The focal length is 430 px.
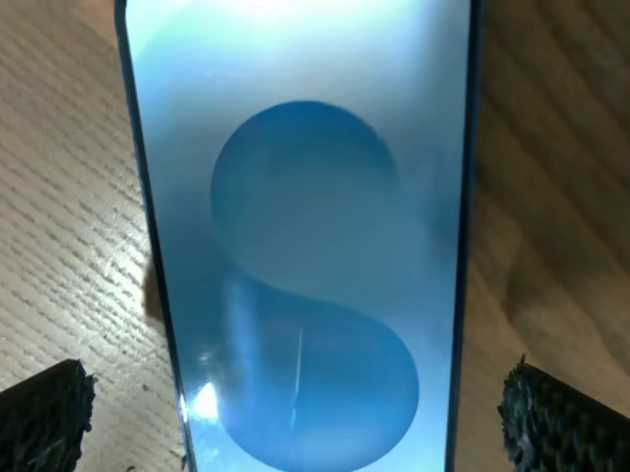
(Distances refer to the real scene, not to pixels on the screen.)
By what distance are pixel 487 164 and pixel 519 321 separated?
0.04 meters

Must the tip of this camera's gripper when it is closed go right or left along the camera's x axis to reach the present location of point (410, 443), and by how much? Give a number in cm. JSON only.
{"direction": "right", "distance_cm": 3.1}

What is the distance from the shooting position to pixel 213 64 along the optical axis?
90 millimetres

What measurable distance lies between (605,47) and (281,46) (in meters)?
0.07

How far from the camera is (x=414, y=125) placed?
95mm

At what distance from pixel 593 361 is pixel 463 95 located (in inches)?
3.36

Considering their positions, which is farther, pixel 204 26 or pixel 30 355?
pixel 30 355

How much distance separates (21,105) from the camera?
0.10 m

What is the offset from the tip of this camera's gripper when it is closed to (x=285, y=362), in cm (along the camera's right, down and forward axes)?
(-0.3, -0.1, 1.6)

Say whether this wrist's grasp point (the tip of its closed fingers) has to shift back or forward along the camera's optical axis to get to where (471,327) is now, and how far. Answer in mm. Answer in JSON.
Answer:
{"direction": "forward", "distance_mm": 23}

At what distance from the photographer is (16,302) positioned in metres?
0.11

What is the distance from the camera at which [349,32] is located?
8.9 centimetres

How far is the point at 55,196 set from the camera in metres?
0.11

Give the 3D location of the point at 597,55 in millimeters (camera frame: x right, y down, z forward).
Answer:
(65, -42, 100)

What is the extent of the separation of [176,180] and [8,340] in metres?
0.07

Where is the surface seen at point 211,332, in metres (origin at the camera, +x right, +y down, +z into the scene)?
(-0.027, 0.025, 0.109)

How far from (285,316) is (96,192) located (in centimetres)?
5.8

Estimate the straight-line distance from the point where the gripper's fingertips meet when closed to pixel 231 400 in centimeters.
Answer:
2.9

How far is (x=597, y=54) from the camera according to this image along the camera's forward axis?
0.10 m

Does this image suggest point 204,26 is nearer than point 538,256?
Yes

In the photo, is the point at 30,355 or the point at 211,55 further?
the point at 30,355

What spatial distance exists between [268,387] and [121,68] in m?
0.09

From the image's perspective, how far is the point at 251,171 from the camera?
0.10 metres

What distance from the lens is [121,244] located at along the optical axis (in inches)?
4.35

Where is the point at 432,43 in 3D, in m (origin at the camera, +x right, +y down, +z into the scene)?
(0.025, -0.041, 0.091)
